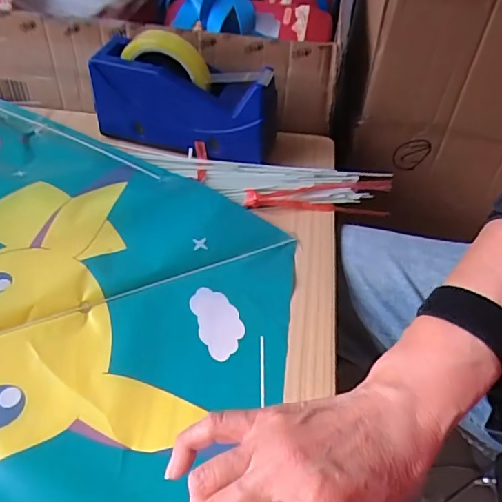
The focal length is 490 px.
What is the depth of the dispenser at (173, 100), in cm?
54.2
